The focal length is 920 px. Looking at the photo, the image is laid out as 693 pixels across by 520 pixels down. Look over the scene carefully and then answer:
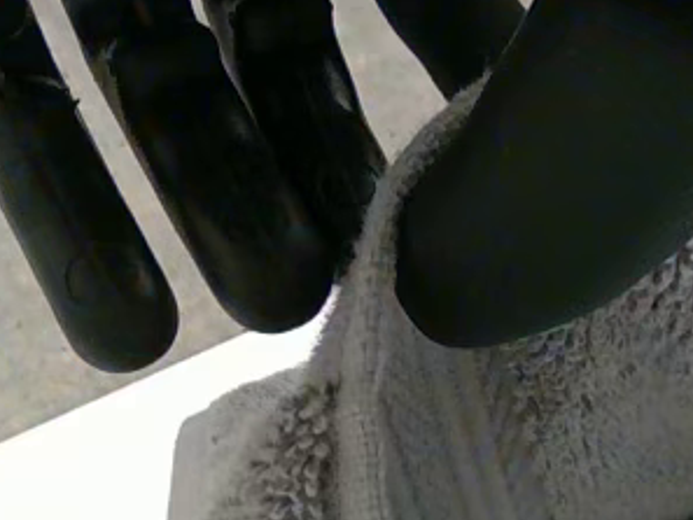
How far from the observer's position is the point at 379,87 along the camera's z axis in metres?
0.652

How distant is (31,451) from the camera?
568mm

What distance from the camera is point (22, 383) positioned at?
2.039 ft

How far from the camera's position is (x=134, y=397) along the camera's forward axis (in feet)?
1.967
